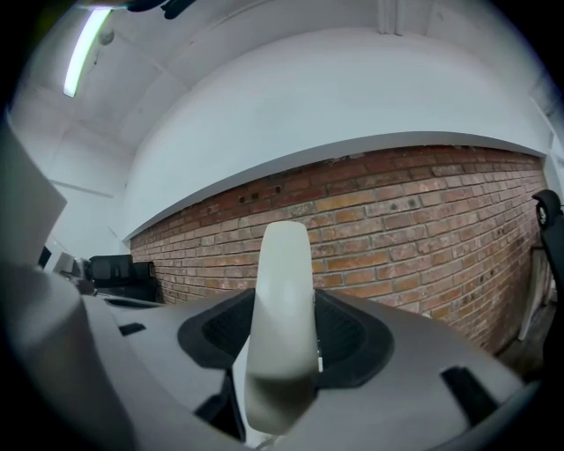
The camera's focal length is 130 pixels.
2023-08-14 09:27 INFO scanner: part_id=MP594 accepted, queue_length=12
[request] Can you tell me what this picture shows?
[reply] It is a wide-angle indoor view of a pale, rounded, elongated object in front of a wall, with a lit strip light on the ceiling above.
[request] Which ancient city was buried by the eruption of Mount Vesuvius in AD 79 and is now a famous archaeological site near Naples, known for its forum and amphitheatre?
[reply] The city was Pompeii.
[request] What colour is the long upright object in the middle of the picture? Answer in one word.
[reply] White
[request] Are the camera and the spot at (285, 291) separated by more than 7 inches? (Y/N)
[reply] N.
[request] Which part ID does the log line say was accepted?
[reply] The accepted part ID is MP594.
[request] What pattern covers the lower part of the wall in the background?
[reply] Rows of bricks
